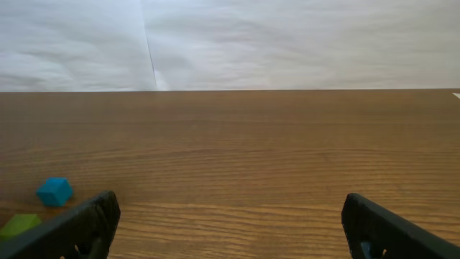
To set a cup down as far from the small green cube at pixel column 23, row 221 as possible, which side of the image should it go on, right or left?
right
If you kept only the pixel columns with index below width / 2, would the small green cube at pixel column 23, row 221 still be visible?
yes
